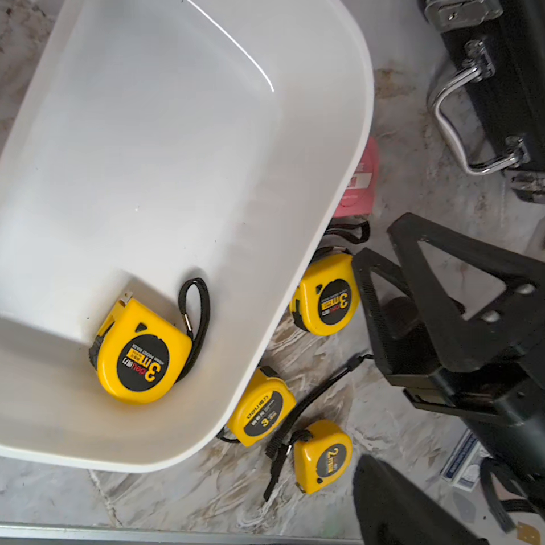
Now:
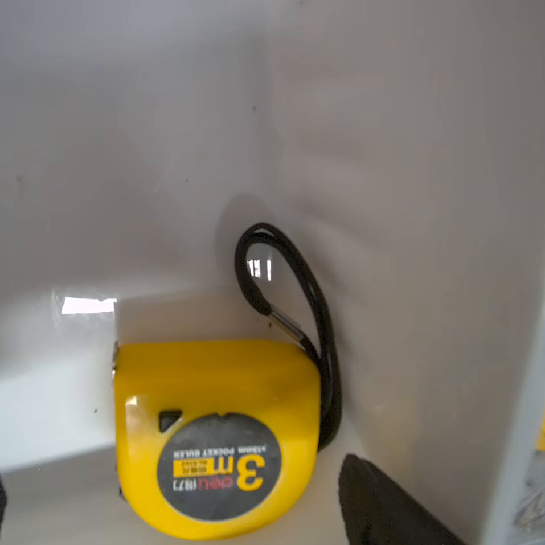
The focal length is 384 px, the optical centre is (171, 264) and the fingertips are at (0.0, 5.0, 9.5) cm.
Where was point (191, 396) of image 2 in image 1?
[152, 324]
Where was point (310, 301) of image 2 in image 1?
[201, 317]
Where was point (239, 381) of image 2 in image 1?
[168, 330]
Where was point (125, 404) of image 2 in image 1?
[128, 309]
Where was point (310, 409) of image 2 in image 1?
[183, 358]
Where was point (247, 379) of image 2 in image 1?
[170, 331]
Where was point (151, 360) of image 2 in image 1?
[139, 304]
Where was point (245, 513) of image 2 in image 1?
[139, 391]
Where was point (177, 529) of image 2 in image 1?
[110, 384]
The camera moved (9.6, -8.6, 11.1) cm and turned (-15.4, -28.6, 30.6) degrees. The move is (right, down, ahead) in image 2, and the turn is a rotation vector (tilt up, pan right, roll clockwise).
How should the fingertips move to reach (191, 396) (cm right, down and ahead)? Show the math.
In image 1: (152, 324)
Lens distortion: small
Without the rotation = (152, 324) rotated by (15.4, 28.6, -30.6) degrees = (356, 170)
Parallax in y = 170 − 396 = -226 px
Pixels from centre = 170 − 264 = -94 px
Depth = (focal length × move down − pixels from centre × move ahead) ÷ parallax = (384 × (-8.6) − (-94) × 11.1) ÷ (-226) = (-3302.4 − (-1043.4)) ÷ (-226) = -2259 ÷ (-226) = 10.0 cm
Right of the camera ≈ 0.5 cm
Down from the camera ≈ 3.2 cm
Offset = (right, down, depth) − fingertips = (0.5, 3.2, 10.0) − (0.0, 5.0, 9.5) = (0.5, -1.8, 0.5) cm
Between the fingers? maybe
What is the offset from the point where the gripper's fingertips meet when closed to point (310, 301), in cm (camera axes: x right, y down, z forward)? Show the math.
In image 1: (201, 317)
Lens distortion: small
Without the rotation = (201, 317) rotated by (15.4, 28.6, -30.6) degrees = (412, 130)
Parallax in y = 130 − 301 = -171 px
Pixels from centre = 130 − 264 = -134 px
Depth = (focal length × move down − pixels from centre × move ahead) ÷ parallax = (384 × (-8.6) − (-134) × 11.1) ÷ (-171) = (-3302.4 − (-1487.4)) ÷ (-171) = -1815 ÷ (-171) = 10.6 cm
Right of the camera = (x − centre x) × depth ÷ focal length = (310 − 171) × 10.6 ÷ 384 = 3.8 cm
Down from the camera = (y − centre y) × depth ÷ focal length = (301 − 264) × 10.6 ÷ 384 = 1.0 cm
Offset = (right, down, depth) − fingertips = (3.8, 1.0, 10.6) − (0.0, 5.0, 9.5) = (3.8, -4.0, 1.1) cm
Between the fingers? no
